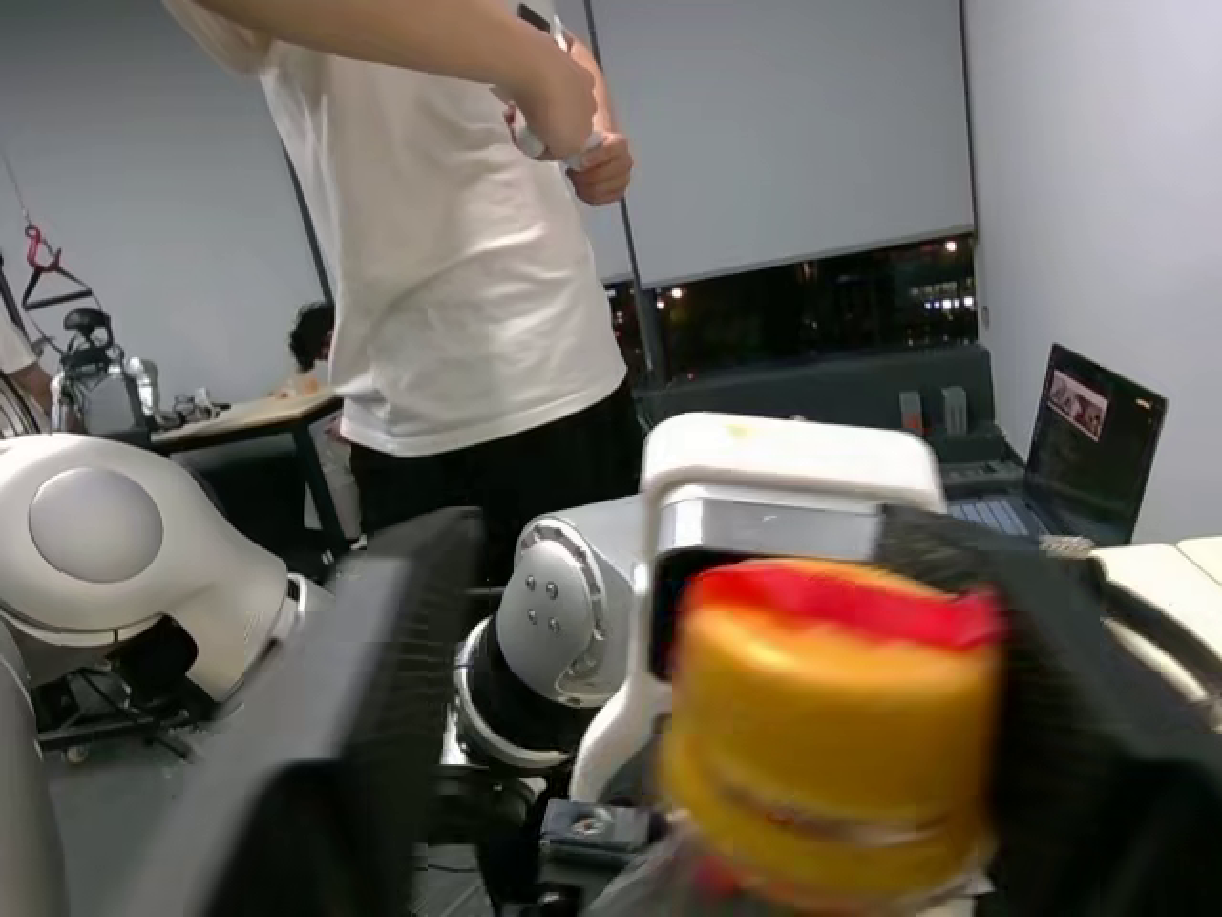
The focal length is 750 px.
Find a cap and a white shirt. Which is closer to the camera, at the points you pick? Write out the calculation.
Cap: at (829, 726), depth ≈ 6.7 cm
White shirt: at (457, 249), depth ≈ 85.6 cm
Depths: 6.7 < 85.6
Closer to the camera: cap
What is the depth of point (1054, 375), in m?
0.90
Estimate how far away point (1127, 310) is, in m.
1.30
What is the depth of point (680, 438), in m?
0.12
